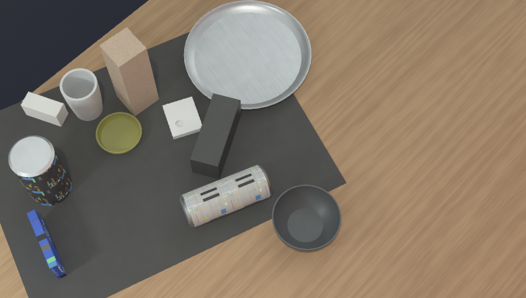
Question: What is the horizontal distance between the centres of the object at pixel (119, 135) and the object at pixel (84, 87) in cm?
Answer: 7.5 cm.

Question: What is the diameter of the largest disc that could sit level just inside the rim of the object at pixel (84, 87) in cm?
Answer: 5.1 cm.

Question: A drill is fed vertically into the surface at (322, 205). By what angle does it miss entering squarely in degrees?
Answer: 48 degrees.

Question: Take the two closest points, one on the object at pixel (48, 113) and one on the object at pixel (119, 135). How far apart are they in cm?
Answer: 6.0 cm.

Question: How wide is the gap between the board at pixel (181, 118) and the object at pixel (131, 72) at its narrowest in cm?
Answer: 1.7 cm.

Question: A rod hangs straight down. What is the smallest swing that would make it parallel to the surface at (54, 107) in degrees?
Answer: 90 degrees.

